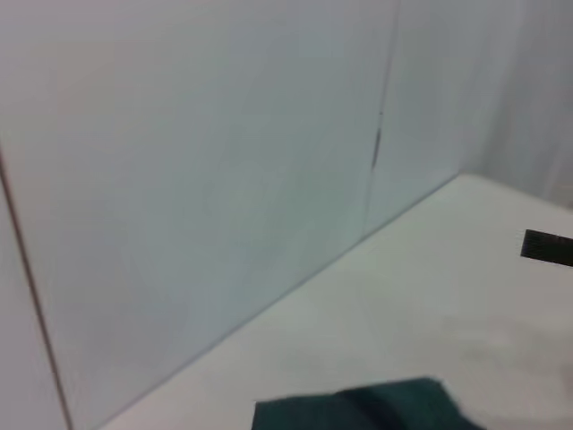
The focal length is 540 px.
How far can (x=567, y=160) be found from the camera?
1117 millimetres

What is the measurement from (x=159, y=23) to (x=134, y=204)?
4.70 inches

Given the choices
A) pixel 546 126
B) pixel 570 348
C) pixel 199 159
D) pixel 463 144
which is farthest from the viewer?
pixel 546 126

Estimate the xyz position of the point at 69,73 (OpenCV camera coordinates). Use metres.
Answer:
(-0.114, -0.078, 0.298)

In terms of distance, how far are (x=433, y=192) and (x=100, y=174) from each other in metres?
0.525

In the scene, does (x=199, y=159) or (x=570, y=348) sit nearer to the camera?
(x=199, y=159)

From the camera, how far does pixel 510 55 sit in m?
0.739

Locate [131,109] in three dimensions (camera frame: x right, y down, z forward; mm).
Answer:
(-92, -66, 338)

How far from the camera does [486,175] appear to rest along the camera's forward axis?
2.851 ft

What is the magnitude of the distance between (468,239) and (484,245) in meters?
0.020

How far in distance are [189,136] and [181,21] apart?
79 millimetres

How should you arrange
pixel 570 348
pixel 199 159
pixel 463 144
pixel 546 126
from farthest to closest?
1. pixel 546 126
2. pixel 463 144
3. pixel 570 348
4. pixel 199 159

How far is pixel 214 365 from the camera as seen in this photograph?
501 millimetres

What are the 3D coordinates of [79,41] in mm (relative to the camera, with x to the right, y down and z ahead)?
(-108, -94, 294)

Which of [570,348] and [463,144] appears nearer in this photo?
[570,348]

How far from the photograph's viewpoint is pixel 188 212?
0.415 metres

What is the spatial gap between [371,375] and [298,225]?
15.6 centimetres

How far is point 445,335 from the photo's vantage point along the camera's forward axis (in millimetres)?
551

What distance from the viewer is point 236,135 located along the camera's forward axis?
41.9 centimetres

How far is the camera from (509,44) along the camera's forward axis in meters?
0.721

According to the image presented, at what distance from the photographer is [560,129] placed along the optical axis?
3.365 ft

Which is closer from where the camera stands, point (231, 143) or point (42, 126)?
point (42, 126)

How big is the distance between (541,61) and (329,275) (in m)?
0.491
